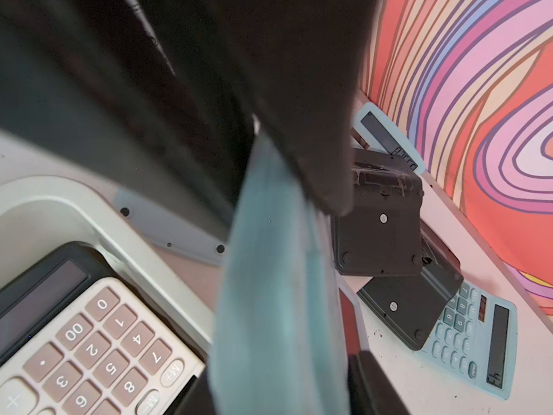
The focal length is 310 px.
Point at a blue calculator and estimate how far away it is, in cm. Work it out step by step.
Position in the image: (470, 344)
Endpoints: (441, 315), (515, 357)
Span in the image = √((515 - 441)² + (357 - 315)²) = 85 px
True span ≈ 10.9 cm
Distance = focal length · true span / span in the image = 310 · 10.9 / 85 = 39.8 cm
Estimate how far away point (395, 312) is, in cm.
36.9
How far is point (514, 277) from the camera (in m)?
0.535
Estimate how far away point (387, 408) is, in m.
0.069
